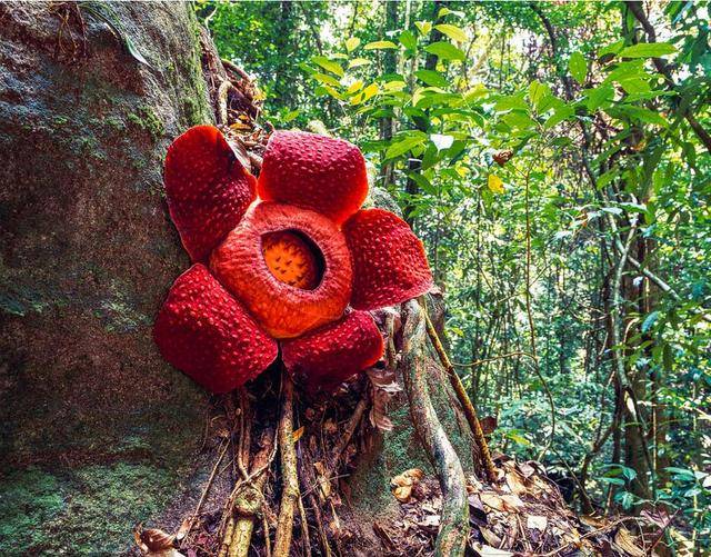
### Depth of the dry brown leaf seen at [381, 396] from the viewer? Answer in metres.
1.51 m.

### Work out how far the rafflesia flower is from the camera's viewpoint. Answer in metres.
1.39 m.

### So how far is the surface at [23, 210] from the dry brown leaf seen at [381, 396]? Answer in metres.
0.82 m.

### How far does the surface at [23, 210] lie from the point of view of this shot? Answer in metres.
1.14 m.

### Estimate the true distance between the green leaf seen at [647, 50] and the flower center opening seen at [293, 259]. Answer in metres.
0.95 m.

